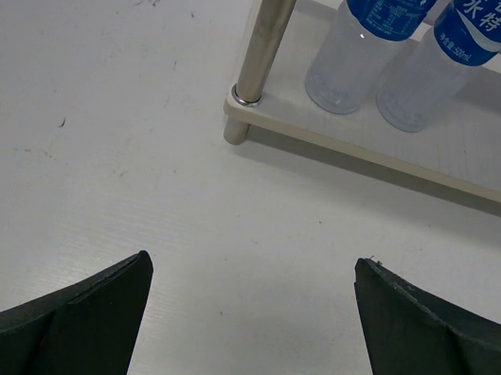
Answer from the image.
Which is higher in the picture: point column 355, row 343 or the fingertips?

the fingertips

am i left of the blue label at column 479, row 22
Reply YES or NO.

YES

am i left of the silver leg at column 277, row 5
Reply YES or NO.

YES

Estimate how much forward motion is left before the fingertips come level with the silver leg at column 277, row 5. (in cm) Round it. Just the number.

20

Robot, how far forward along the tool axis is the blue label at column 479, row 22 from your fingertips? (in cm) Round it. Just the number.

22

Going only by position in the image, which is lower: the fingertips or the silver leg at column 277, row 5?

the fingertips

